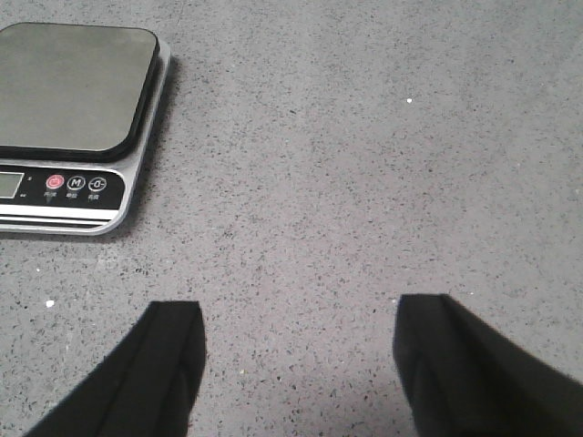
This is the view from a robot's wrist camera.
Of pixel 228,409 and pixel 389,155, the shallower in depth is pixel 228,409.
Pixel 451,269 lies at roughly 312 mm from the camera.
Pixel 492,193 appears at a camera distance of 351 mm.
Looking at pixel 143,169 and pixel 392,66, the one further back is pixel 392,66.
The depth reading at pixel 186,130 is 375 mm.
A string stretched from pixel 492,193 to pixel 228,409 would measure 248 mm.
